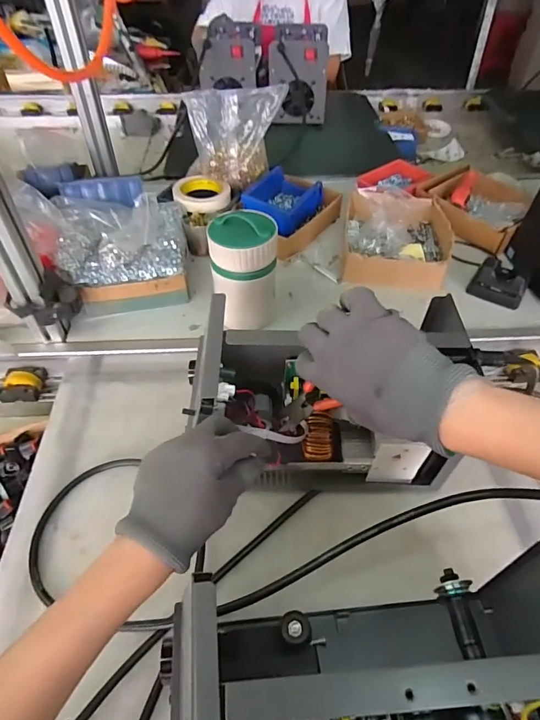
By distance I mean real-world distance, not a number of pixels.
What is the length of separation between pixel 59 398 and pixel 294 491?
13.45 inches

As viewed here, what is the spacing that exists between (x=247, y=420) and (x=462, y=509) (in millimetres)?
263

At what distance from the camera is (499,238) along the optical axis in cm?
78.5

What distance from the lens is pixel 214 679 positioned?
0.234m

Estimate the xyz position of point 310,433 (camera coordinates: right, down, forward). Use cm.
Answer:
(4.4, 7.9, 46.1)

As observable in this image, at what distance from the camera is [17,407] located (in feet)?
2.047

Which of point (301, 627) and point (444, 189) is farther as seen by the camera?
point (444, 189)

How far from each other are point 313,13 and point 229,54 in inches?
22.36

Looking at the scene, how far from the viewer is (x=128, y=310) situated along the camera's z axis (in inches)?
25.78

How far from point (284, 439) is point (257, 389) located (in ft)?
0.256

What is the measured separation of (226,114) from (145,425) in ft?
1.936

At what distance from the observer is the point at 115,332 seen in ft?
2.135

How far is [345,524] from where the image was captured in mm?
467

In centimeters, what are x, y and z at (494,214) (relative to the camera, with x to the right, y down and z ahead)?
(45.5, -29.6, 86.7)

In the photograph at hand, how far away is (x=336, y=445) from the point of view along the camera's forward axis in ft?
1.554

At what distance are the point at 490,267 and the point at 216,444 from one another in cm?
61.6

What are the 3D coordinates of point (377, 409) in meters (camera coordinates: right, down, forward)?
(0.079, 0.037, 0.314)

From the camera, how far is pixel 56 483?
0.500m

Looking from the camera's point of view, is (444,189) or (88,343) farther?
(444,189)

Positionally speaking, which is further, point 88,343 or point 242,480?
point 88,343

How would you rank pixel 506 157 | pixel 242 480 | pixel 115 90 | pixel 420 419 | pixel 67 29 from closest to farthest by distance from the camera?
pixel 420 419
pixel 242 480
pixel 67 29
pixel 506 157
pixel 115 90

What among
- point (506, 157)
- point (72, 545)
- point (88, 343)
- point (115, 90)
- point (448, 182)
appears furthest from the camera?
point (115, 90)

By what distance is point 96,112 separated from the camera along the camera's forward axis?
0.837 m
